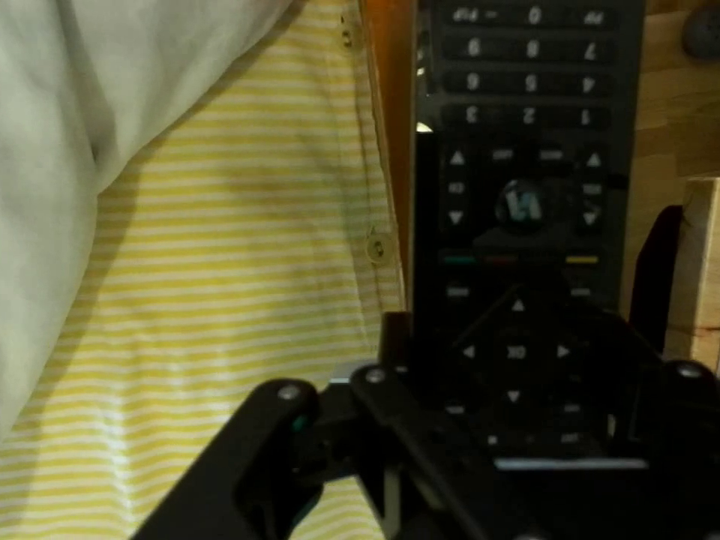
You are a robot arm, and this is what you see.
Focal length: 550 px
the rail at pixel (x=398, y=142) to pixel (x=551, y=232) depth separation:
6cm
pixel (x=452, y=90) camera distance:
14cm
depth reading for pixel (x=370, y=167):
31cm
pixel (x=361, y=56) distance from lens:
30cm
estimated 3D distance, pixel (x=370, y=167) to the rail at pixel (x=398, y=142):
11cm
